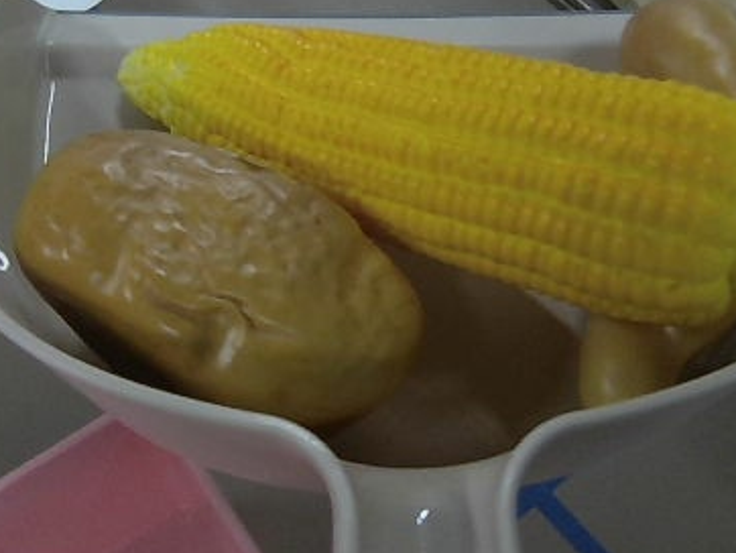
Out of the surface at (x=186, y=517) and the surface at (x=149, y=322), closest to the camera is the surface at (x=149, y=322).
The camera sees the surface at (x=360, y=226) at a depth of 19 centimeters.
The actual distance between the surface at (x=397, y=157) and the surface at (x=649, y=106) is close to 5 centimeters.
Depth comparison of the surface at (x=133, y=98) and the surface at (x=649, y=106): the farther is the surface at (x=133, y=98).
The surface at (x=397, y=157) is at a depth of 18 centimeters.
